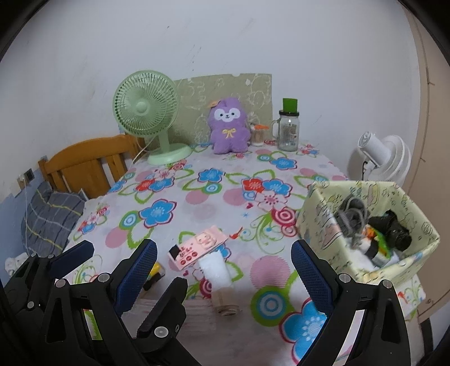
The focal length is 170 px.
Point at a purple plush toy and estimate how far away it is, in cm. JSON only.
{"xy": [229, 126], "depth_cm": 55.3}
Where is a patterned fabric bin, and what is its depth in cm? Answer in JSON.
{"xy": [318, 222], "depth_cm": 18.4}
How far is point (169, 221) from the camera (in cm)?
32.5
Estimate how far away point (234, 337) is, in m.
0.147
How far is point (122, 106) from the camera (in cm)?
41.1
